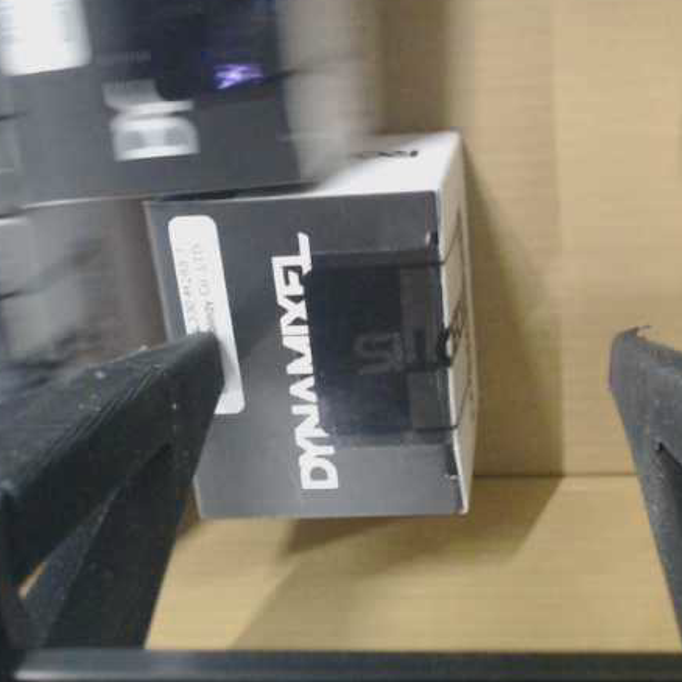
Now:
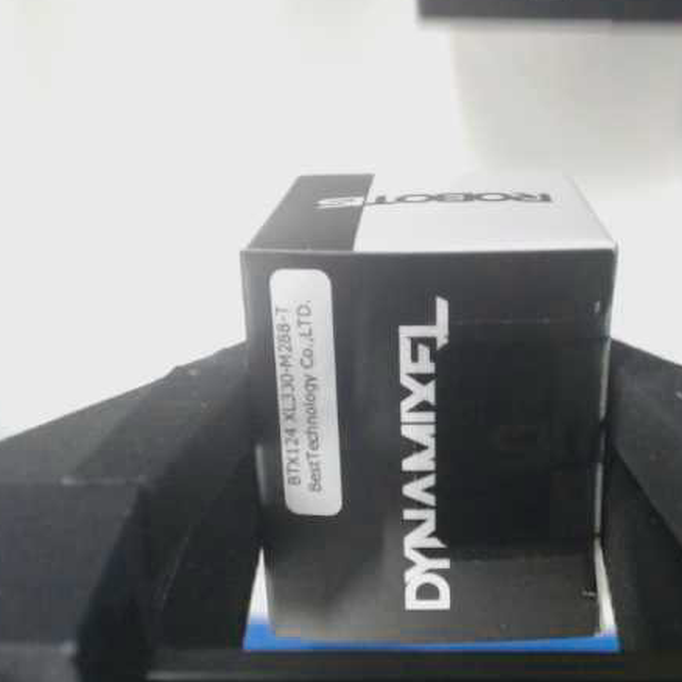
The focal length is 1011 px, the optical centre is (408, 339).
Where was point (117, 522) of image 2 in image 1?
on the gripper
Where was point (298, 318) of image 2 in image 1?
moved
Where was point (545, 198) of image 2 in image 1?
moved
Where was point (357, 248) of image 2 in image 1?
moved
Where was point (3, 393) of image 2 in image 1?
out of view
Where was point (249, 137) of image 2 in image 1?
out of view
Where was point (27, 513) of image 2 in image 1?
on the gripper
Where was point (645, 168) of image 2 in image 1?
out of view
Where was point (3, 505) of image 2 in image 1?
on the gripper
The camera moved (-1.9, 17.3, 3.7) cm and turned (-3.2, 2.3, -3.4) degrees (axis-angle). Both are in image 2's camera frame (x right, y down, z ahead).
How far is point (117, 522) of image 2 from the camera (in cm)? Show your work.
Match in image 1: it moves with the camera, so can't triangulate
Depth by eye ≈ 8.8 cm
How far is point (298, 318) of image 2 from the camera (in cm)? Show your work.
Match in image 1: it moved, so can't triangulate
Depth by eye ≈ 12.2 cm
